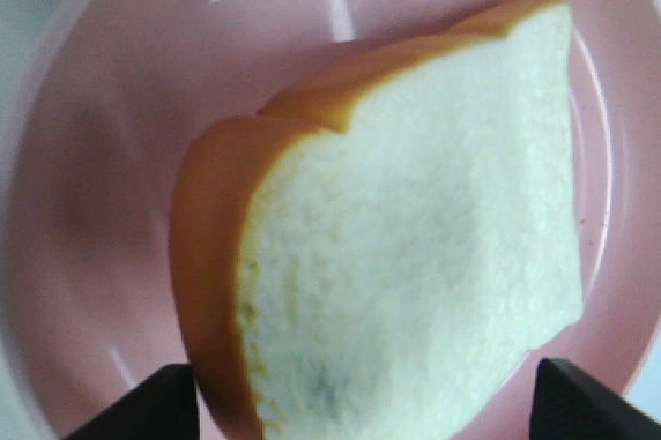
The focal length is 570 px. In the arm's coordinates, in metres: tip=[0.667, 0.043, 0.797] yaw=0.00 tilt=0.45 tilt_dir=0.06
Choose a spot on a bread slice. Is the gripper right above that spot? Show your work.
Bread slice: pixel (374, 251)
Spot straight below the gripper: (279, 302)
Error right in the image ~ 0.004 m
Error up in the image ~ 0.032 m
Image right, in the arm's axes = (cos(yaw), sin(yaw)) = (cos(0.00), sin(0.00)) = (1.000, 0.000)
Image up, in the arm's axes = (-sin(yaw), cos(yaw)) = (0.000, 1.000)
Move = error right * image right + error up * image up = 0.004 * (1.000, 0.000) + 0.032 * (0.000, 1.000) = (0.004, 0.032) m
New position = tip + move = (0.667, 0.043) + (0.004, 0.032) = (0.671, 0.075) m
Length of the move = sqrt(0.004**2 + 0.032**2) = 0.032 m
Lined up (within 0.02 m)? 0.032 >= 0.02, so no
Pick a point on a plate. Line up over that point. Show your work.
Plate: pixel (131, 75)
Spot straight below the gripper: (279, 302)
Error right in the image ~ -0.033 m
Error up in the image ~ 0.064 m
Image right, in the arm's axes = (cos(yaw), sin(yaw)) = (cos(0.00), sin(0.00)) = (1.000, 0.000)
Image up, in the arm's axes = (-sin(yaw), cos(yaw)) = (0.000, 1.000)
Move = error right * image right + error up * image up = -0.033 * (1.000, 0.000) + 0.064 * (0.000, 1.000) = (-0.033, 0.064) m
New position = tip + move = (0.667, 0.043) + (-0.033, 0.064) = (0.634, 0.107) m
Length of the move = sqrt((-0.033)**2 + 0.064**2) = 0.072 m
Lined up already (within 0.02 m)? 0.072 >= 0.02, so no
